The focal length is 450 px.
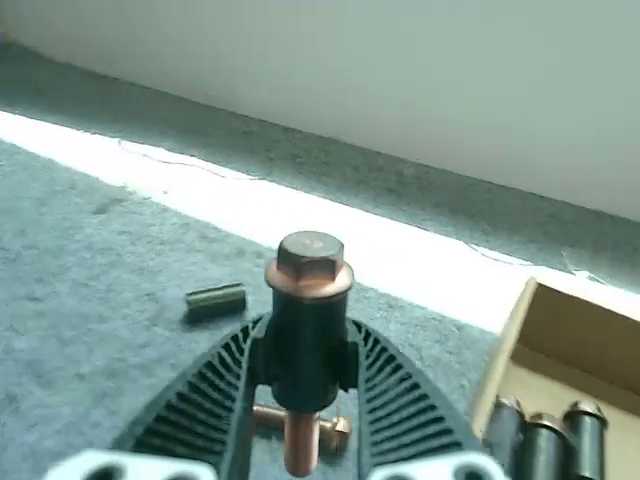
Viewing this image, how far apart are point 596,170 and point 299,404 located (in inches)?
15.74

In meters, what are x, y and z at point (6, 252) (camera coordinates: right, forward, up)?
(-0.215, 0.299, -0.008)

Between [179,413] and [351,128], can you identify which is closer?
[179,413]

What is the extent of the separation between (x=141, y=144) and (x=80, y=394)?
281mm

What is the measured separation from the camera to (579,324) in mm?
251

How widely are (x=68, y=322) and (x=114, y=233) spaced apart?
0.086 m

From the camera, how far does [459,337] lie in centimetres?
28.0

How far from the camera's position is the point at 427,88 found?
0.431 meters

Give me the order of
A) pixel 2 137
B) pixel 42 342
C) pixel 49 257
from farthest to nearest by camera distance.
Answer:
pixel 2 137 → pixel 49 257 → pixel 42 342

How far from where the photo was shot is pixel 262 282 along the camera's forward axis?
0.301 metres

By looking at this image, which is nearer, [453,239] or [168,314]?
[168,314]

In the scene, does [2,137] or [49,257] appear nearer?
[49,257]

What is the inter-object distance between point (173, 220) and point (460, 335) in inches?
8.84

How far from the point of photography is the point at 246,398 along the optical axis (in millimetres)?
91

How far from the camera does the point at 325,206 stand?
38.4 centimetres

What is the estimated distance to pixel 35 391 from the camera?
222mm

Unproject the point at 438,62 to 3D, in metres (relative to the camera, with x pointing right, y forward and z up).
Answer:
(0.098, 0.416, 0.164)

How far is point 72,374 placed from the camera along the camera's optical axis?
9.13 inches

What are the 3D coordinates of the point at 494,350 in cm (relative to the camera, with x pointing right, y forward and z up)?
(9.3, 25.8, -6.3)

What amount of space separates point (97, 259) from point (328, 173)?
21.4cm

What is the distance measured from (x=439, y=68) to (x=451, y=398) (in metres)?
0.302

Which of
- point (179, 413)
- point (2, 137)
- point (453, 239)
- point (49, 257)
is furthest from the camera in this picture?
point (2, 137)

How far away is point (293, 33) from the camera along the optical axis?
45.6cm
